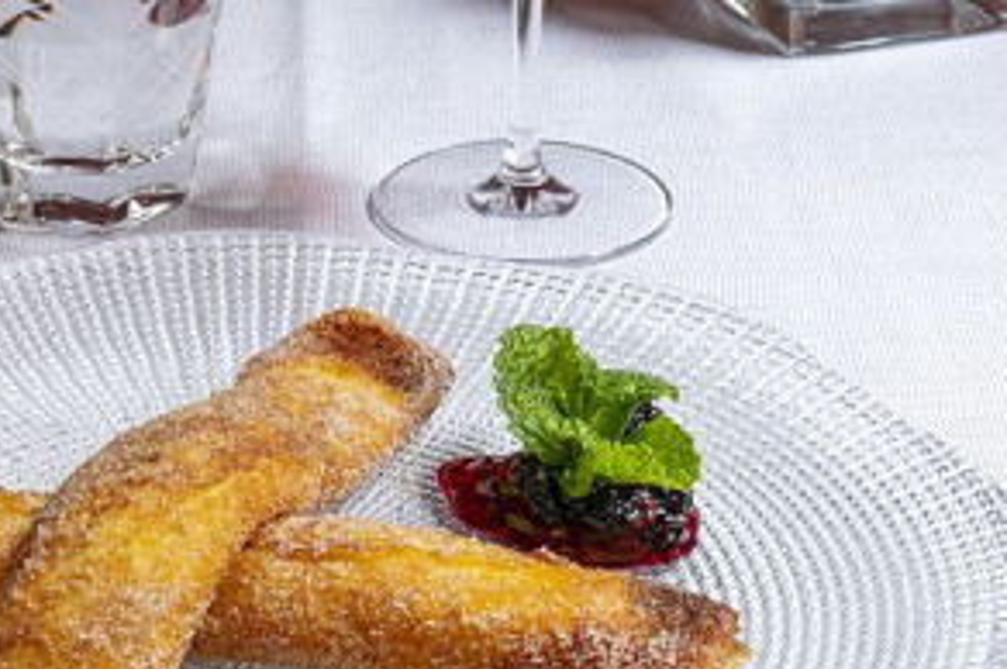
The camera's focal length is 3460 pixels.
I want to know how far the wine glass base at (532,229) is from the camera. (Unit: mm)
759 millimeters
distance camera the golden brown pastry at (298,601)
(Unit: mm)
571 millimeters
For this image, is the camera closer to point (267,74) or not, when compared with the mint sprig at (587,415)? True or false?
False
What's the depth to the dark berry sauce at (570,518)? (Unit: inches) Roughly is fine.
24 inches
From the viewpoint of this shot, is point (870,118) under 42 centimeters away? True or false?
False
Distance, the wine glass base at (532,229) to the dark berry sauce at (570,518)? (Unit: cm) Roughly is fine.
16 centimeters
